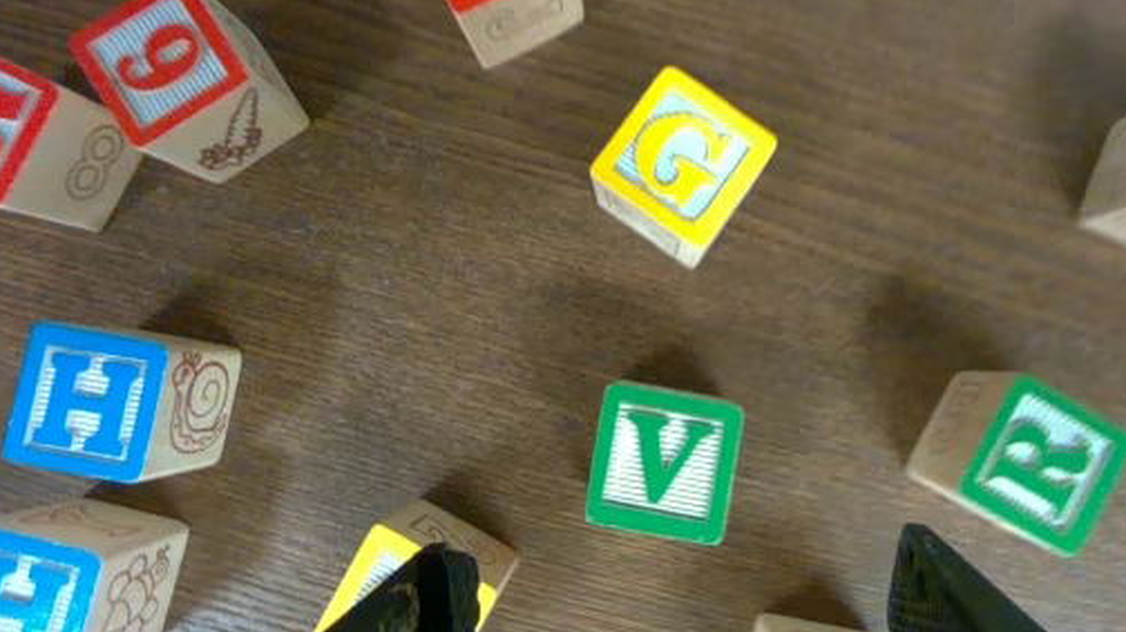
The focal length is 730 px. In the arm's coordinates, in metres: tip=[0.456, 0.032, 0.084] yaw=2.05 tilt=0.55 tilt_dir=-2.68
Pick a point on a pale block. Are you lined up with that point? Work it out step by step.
Pale block: pixel (177, 65)
Going straight down, the gripper lands at: (649, 510)
Error right in the image ≈ -0.105 m
Error up in the image ≈ 0.096 m
Image right, in the arm's axes = (cos(yaw), sin(yaw)) = (cos(2.05), sin(2.05)) = (-0.461, 0.887)
Image up, in the arm's axes = (-sin(yaw), cos(yaw)) = (-0.887, -0.461)
Move = error right × image right + error up × image up = -0.105 × (-0.461, 0.887) + 0.096 × (-0.887, -0.461) = (-0.037, -0.137) m
Target = tip + move = (0.456, 0.032) + (-0.037, -0.137) = (0.419, -0.105) m
Distance to move = √((-0.037)² + (-0.137)²) = 0.142 m
Lined up (within 0.02 m)? 0.142 ≥ 0.02, so no
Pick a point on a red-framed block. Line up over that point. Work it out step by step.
Red-framed block: pixel (39, 157)
Going straight down, the gripper lands at: (649, 510)
Error right in the image ≈ -0.135 m
Error up in the image ≈ 0.076 m
Image right, in the arm's axes = (cos(yaw), sin(yaw)) = (cos(2.05), sin(2.05)) = (-0.461, 0.887)
Image up, in the arm's axes = (-sin(yaw), cos(yaw)) = (-0.887, -0.461)
Move = error right × image right + error up × image up = -0.135 × (-0.461, 0.887) + 0.076 × (-0.887, -0.461) = (-0.005, -0.155) m
Target = tip + move = (0.456, 0.032) + (-0.005, -0.155) = (0.451, -0.123) m
Distance to move = √((-0.005)² + (-0.155)²) = 0.155 m
Lined up to begin with (within 0.02 m)? 0.155 ≥ 0.02, so no
